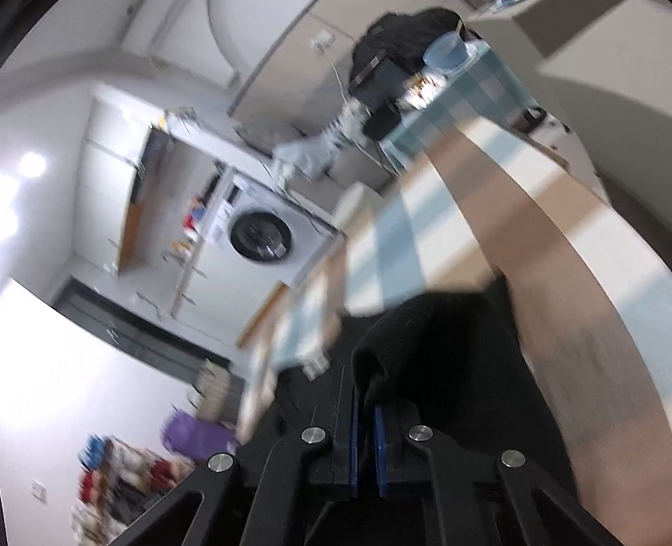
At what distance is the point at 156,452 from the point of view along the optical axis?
1382mm

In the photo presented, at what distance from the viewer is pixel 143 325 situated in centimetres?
253.0

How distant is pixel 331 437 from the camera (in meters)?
0.076

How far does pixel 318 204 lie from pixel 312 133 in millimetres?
808

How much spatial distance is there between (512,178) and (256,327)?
9.414 feet

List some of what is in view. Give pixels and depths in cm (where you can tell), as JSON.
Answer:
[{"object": "tablecloth", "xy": [592, 269], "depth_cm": 13.9}, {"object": "blue bowl", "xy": [448, 50]}]

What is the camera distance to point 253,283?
2.508m

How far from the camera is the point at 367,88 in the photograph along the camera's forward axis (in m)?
1.039

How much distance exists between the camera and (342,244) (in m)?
0.544

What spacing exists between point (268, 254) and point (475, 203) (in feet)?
6.761

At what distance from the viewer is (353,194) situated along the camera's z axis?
161.0cm

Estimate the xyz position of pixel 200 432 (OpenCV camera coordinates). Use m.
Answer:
(-0.794, 0.881, 1.396)

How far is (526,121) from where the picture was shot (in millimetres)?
851

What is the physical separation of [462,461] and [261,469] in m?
0.053

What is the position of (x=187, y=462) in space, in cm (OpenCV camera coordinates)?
(-89.6, 106.7, 132.4)

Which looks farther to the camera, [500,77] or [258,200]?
[258,200]

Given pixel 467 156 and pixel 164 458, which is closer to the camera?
pixel 467 156

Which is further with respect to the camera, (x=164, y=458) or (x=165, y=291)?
(x=165, y=291)
